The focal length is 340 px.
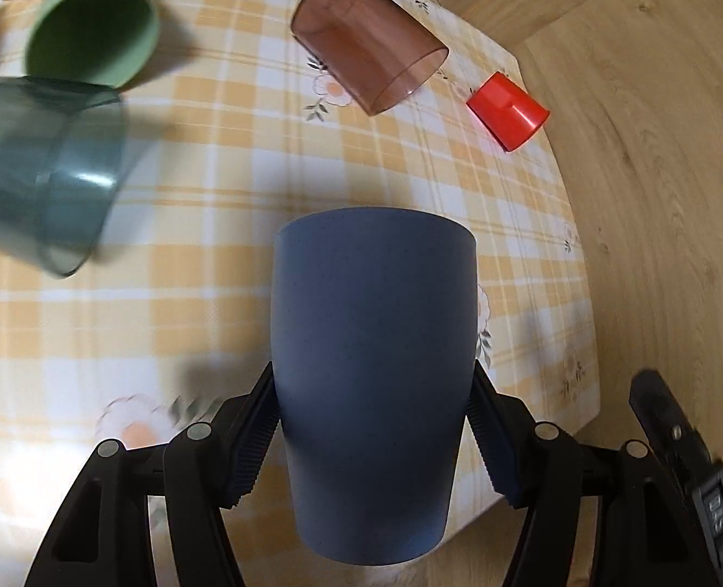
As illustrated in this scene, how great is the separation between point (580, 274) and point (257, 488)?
1.329ft

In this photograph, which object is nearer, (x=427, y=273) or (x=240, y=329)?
(x=427, y=273)

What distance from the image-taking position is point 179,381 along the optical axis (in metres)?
0.12

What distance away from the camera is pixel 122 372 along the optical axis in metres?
0.11

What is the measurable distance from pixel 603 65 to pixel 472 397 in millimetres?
506

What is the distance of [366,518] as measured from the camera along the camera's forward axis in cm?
8.1

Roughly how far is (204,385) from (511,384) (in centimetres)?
21.2

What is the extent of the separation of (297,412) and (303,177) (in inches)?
5.05

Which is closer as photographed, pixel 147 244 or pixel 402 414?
pixel 402 414

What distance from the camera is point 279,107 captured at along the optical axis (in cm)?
17.2

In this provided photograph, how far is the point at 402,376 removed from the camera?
3.16 inches

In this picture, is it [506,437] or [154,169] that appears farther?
[154,169]

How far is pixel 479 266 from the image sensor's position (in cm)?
23.7

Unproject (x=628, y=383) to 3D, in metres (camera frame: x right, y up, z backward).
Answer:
(0.338, -0.120, -0.317)

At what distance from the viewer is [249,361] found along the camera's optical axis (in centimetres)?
14.1

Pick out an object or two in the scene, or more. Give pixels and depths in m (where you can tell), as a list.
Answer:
- teal translucent cup (28, 171)
- red cup (508, 110): 0.258 m
- checked tablecloth (243, 177): 0.154 m
- green cup (93, 19)
- matte blue cup (374, 380): 0.080 m
- brown translucent cup (368, 42): 0.158 m

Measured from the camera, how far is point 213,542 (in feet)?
0.14

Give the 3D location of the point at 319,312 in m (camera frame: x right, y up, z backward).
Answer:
(-0.010, -0.005, -0.083)
